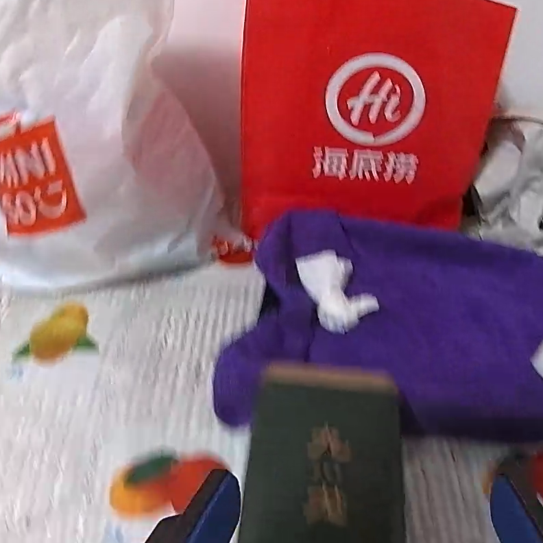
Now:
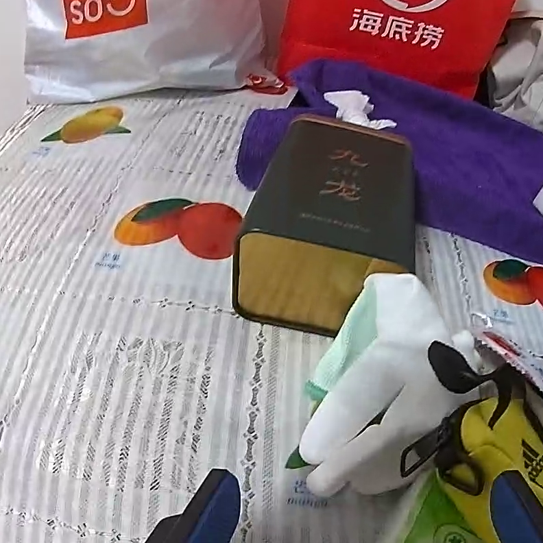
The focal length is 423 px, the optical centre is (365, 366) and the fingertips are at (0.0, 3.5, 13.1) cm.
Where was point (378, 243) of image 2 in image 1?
out of view
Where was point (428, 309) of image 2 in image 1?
out of view
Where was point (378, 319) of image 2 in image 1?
out of view
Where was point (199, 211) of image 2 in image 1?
[188, 472]
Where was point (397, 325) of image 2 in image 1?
out of view
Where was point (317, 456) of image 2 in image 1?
out of view
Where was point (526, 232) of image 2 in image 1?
[526, 407]
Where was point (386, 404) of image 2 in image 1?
out of view
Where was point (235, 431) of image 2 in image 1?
out of view
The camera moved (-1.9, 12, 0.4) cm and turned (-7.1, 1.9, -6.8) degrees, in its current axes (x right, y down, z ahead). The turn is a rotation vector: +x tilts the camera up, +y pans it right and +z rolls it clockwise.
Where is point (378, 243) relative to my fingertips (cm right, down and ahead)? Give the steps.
In image 1: out of view, so can't triangulate
Estimated depth: about 17.5 cm
Right of the camera: about 0.5 cm
Down from the camera: about -5.3 cm
Offset = (right, down, depth) - fingertips = (0.5, -5.3, 17.5) - (0.0, 3.5, 13.1) = (0.5, -8.8, 4.4) cm
Between the fingers? no
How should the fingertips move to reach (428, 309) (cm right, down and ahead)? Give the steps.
In image 1: out of view, so can't triangulate
Estimated depth: about 16.8 cm
Right of the camera = (x - centre x) * depth / focal length = (428 - 365) * 16.8 / 423 = 2.5 cm
Down from the camera = (y - centre y) * depth / focal length = (309 - 366) * 16.8 / 423 = -2.3 cm
Offset = (right, down, depth) - fingertips = (2.5, -2.3, 16.8) - (0.0, 3.5, 13.1) = (2.5, -5.8, 3.7) cm
Between the fingers? no
